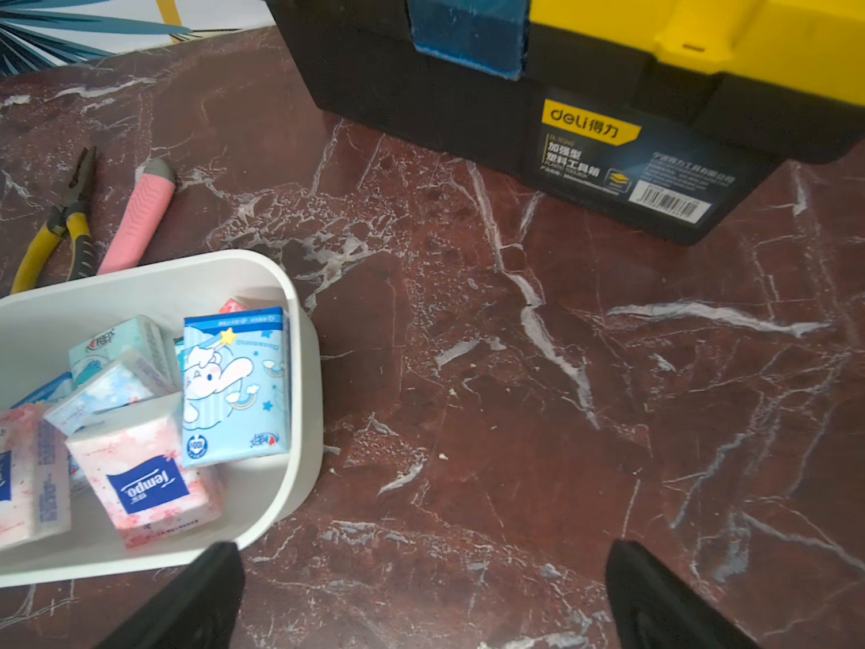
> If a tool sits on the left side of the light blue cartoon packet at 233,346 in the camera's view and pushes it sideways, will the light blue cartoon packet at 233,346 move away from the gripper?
No.
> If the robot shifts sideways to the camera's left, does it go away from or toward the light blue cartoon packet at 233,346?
Toward.
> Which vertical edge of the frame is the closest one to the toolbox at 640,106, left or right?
Right.
